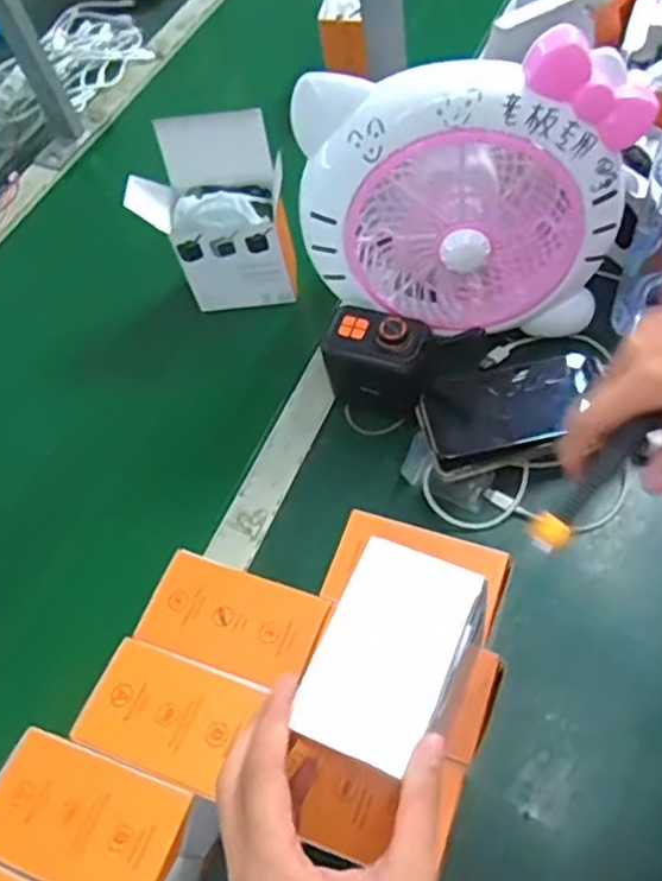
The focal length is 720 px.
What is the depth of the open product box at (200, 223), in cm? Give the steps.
Endpoints: (209, 113), (209, 313)
Physical span ≈ 19.1 cm
Span in the image = 313 - 113 = 200 px
Depth = focal length * physical span / span in the image = 720 * 19.1 / 200 = 68.8 cm
